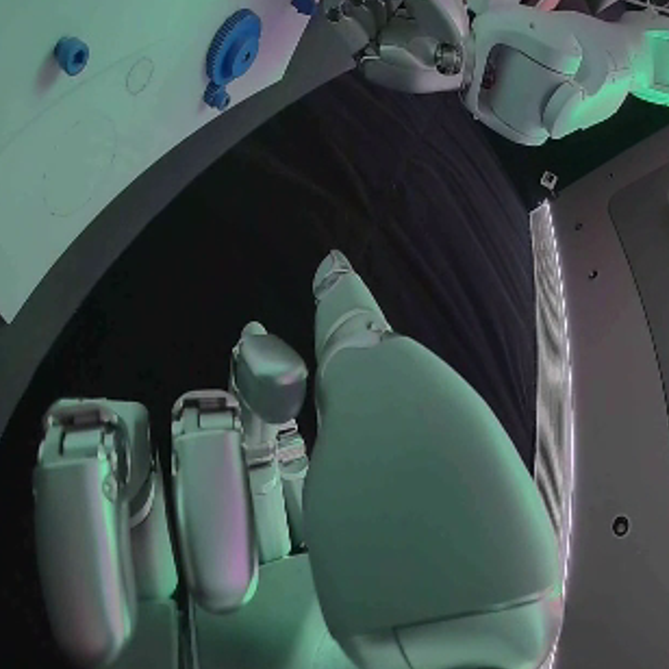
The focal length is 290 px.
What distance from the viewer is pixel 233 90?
10.89 inches

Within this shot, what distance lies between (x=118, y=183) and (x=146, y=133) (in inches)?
1.59

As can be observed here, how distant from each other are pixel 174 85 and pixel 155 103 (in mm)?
20

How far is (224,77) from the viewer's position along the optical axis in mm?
220

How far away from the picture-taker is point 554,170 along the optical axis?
7.762 feet

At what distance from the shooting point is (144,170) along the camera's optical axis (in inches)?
9.57

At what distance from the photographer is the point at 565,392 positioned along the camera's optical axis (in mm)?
1316

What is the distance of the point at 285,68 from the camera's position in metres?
0.34

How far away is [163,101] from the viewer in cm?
18.7

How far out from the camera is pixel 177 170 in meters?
0.30

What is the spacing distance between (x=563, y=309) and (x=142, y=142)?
2.24 m

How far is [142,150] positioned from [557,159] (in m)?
3.47

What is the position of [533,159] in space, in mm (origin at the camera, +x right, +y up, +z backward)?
(1978, 1479, -2397)

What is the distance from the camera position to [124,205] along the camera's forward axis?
24.7cm

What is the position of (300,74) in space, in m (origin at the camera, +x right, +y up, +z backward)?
(-0.058, 0.361, -0.437)

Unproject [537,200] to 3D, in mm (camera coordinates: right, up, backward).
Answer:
(2092, 1179, -2532)
